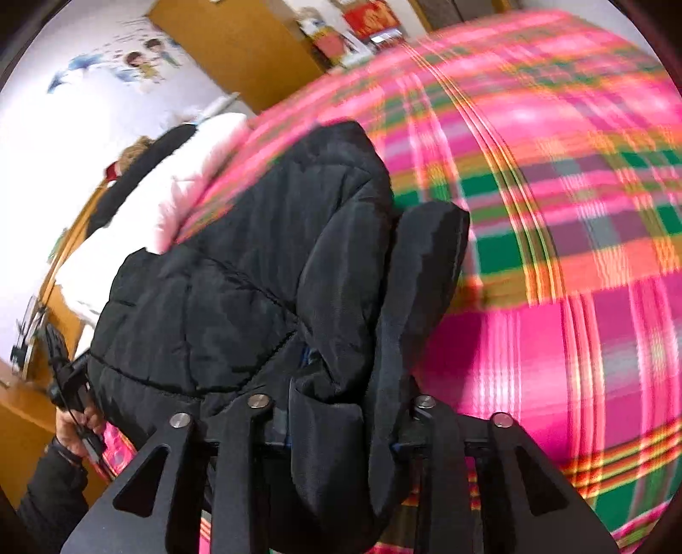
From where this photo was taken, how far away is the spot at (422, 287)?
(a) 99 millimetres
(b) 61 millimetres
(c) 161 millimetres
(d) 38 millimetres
(a) 99 millimetres

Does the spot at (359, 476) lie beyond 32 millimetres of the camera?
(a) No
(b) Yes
(b) Yes

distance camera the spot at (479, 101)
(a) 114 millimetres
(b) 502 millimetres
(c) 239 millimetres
(c) 239 millimetres

